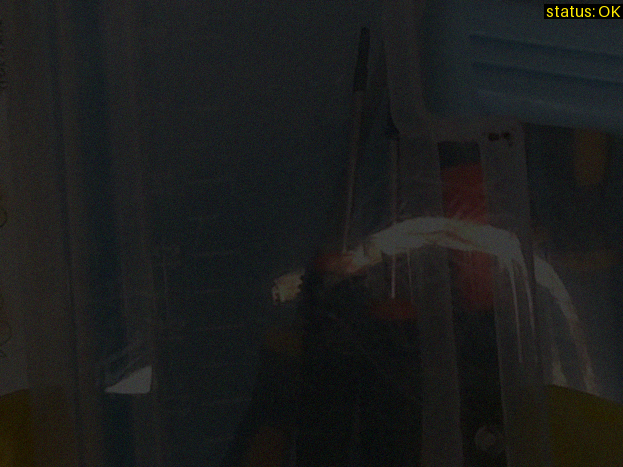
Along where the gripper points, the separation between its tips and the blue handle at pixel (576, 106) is 25 millimeters.
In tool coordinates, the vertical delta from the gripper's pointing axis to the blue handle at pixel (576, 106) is 45 millimeters up.
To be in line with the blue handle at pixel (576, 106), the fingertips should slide 47 millimeters to the right.
